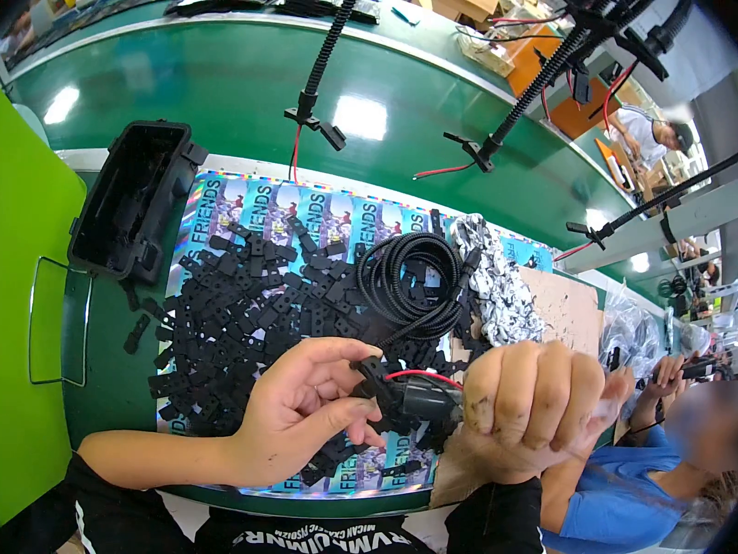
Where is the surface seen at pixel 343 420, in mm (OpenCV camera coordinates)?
(-15, 88, 159)

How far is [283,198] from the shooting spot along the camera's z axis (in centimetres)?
32.9

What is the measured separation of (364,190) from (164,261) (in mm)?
265

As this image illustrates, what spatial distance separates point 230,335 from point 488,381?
256 millimetres

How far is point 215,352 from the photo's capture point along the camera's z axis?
0.866 ft

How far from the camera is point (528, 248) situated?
0.432 metres

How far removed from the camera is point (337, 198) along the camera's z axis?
34.7 cm

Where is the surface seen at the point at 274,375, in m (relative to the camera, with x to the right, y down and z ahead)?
(-0.057, 0.060, 0.159)

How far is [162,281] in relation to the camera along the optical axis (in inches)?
10.25

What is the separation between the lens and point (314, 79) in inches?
6.06

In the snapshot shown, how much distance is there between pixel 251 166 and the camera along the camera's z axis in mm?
324

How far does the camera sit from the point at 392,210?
0.367 meters

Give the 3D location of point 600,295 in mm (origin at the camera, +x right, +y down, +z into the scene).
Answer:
(523, 38, 480)

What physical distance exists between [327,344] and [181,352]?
20.4cm

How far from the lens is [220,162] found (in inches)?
12.13
